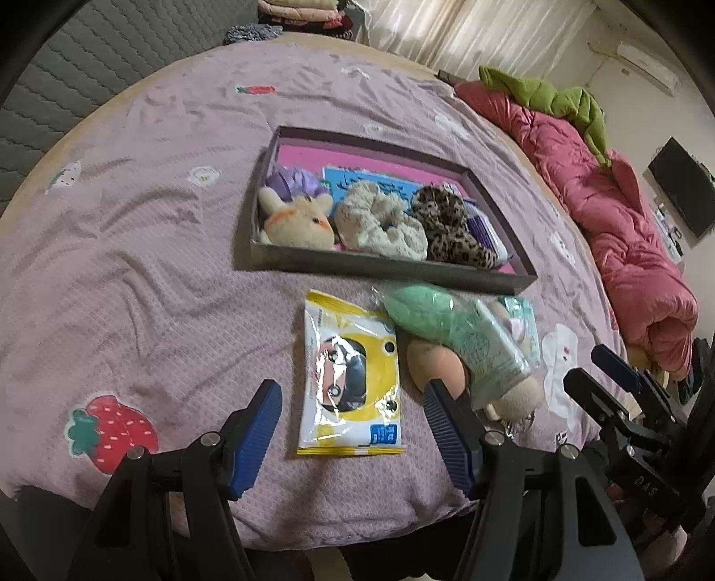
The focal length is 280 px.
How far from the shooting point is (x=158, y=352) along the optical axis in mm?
150

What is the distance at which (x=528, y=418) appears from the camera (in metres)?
0.194

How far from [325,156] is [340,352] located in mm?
268

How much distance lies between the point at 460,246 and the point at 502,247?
8.3 cm

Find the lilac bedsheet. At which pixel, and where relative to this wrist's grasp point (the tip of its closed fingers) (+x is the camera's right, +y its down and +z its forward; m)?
(133, 223), offset (-0.209, -0.119, 0.057)

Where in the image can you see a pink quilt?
(616, 232)

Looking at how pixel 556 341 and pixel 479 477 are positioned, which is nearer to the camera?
pixel 479 477

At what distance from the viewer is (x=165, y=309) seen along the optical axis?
0.161 m

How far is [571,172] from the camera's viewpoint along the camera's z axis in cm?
60.2

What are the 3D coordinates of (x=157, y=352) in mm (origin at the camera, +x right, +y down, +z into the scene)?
(-133, 27, 150)

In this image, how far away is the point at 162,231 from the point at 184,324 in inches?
4.05

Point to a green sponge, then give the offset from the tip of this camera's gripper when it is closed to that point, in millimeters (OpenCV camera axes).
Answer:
(417, 309), offset (45, -37, 63)

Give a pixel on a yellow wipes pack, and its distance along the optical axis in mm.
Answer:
(351, 375), 180 mm

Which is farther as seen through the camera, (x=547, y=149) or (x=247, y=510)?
(x=547, y=149)

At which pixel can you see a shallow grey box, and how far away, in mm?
(384, 268), 219 mm

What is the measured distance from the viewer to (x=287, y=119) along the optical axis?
337mm

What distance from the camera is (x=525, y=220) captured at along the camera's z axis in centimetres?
40.1

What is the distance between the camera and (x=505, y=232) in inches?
12.38

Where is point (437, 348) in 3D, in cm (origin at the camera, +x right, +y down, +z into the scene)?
(6.1, 2.6, 19.6)

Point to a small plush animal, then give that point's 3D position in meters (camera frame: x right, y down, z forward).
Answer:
(297, 218), at (-0.042, -0.069, 0.192)

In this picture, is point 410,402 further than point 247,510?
Yes

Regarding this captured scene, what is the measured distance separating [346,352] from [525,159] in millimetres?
943

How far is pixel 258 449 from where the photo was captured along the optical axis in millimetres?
85
